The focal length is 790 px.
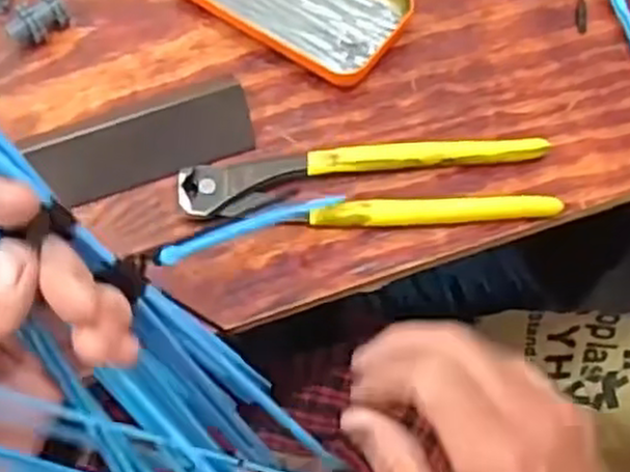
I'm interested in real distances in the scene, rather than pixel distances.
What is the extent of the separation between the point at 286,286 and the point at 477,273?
2.042ft

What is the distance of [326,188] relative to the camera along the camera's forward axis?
0.44 m

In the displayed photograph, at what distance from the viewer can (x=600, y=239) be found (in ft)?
3.59

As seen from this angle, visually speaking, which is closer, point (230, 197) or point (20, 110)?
point (230, 197)

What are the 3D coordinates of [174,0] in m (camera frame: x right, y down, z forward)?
(-0.091, -0.151, 0.511)

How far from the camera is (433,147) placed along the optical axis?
447mm

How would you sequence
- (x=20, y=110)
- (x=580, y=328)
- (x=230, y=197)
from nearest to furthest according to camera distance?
1. (x=230, y=197)
2. (x=20, y=110)
3. (x=580, y=328)

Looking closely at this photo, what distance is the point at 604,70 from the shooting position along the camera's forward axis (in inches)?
19.33

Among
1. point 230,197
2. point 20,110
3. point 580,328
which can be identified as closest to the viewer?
point 230,197

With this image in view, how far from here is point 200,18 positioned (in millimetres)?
504

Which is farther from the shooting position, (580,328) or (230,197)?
(580,328)

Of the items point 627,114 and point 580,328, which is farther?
point 580,328

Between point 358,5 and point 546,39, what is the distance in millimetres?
117

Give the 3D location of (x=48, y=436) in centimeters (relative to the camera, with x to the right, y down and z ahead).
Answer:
(-10.8, 8.1, 31.2)

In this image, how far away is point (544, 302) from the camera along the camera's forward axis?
3.642 feet

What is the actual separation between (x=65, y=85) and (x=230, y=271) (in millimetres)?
165

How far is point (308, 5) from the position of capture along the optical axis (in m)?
0.51

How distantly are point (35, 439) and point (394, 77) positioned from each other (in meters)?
0.30

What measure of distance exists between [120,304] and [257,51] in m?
0.26

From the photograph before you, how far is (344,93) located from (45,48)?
191 millimetres

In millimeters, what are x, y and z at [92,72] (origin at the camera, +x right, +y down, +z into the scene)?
(-138, -101, 489)

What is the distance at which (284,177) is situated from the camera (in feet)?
1.45

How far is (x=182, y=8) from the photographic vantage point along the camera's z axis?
507 millimetres
